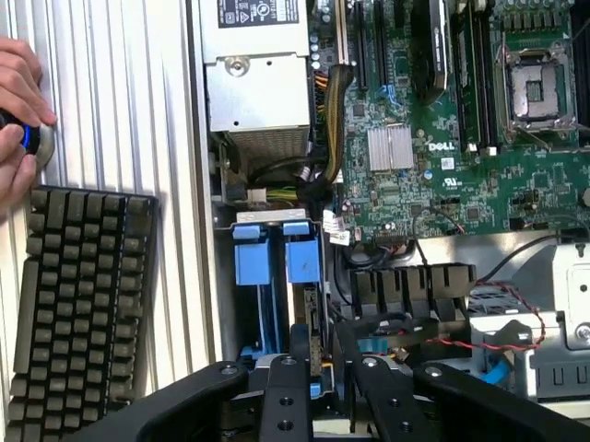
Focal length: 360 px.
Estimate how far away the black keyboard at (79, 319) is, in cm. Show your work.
Real size ≈ 12.1 cm
Edge pixels: (20, 313), (139, 325)
Size in the image = √((139 - 20)² + (325 - 313)²) = 120 px
Depth = focal length · real size / size in the image = 360 · 12.1 / 120 = 36.3 cm
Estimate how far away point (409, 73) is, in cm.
37.5
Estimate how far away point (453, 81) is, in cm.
37.3
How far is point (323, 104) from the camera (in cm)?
34.7
